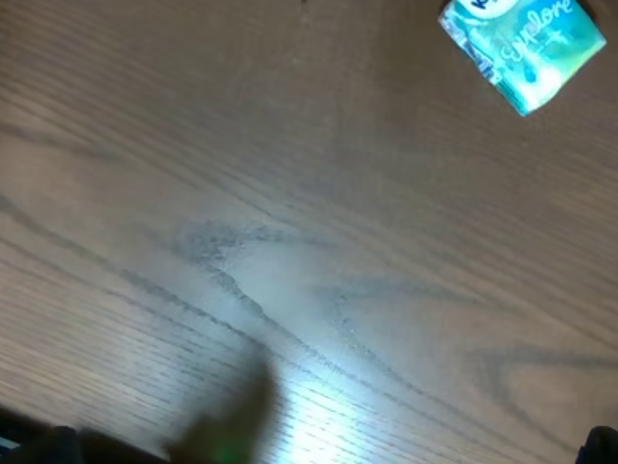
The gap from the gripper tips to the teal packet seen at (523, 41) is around 25.8 centimetres.
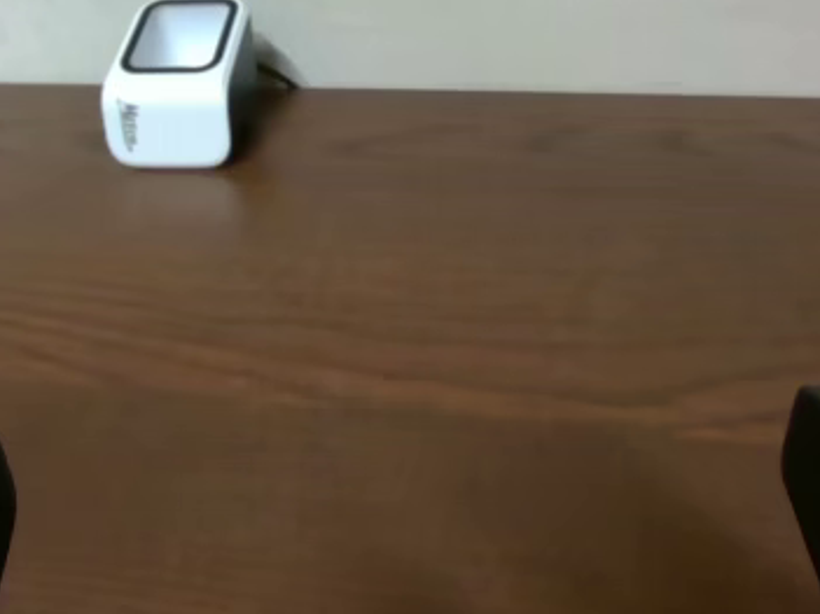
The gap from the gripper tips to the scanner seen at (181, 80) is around 42.8 centimetres.
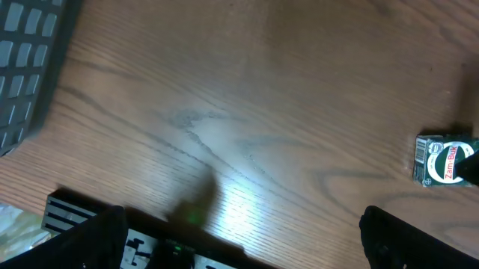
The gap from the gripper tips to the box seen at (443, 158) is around 32.7 centimetres.
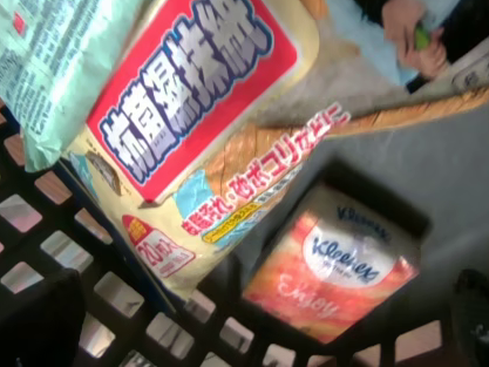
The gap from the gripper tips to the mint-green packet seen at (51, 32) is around 9.2 centimetres.
